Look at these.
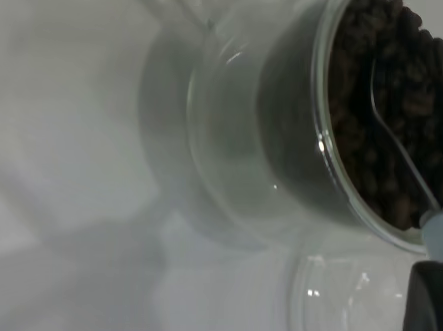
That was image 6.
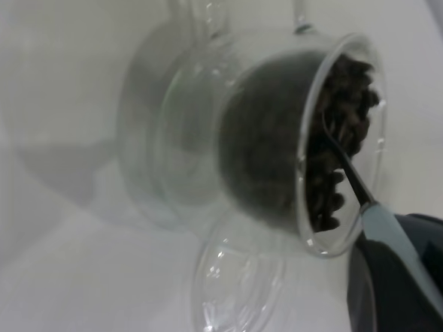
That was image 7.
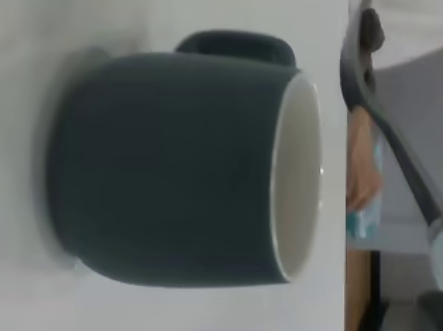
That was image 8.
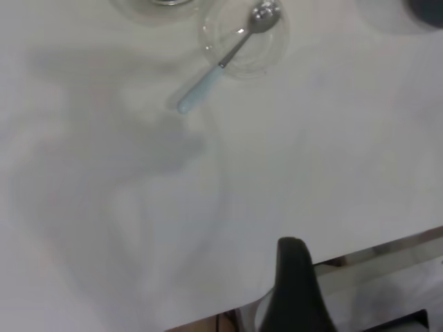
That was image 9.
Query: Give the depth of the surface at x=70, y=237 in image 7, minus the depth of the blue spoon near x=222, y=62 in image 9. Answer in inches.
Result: -9.9 inches.
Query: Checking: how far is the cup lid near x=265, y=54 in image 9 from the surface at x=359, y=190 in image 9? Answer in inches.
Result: Around 7.8 inches.
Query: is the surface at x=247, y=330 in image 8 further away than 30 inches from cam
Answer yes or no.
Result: No.
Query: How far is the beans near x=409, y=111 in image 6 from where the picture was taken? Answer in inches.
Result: Around 7.3 inches.
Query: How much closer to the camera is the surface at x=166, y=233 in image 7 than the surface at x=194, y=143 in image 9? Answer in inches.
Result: 8.6 inches.
